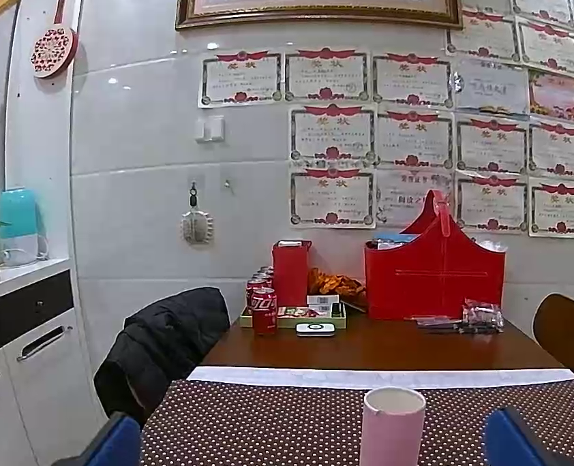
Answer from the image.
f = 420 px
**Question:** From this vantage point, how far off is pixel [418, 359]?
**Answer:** about 88 centimetres

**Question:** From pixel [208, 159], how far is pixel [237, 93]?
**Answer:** about 24 centimetres

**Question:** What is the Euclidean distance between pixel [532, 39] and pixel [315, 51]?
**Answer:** about 79 centimetres

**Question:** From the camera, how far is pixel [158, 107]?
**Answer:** about 139 centimetres

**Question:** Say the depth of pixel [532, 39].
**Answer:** about 122 centimetres

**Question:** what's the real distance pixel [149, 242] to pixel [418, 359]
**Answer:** about 100 centimetres

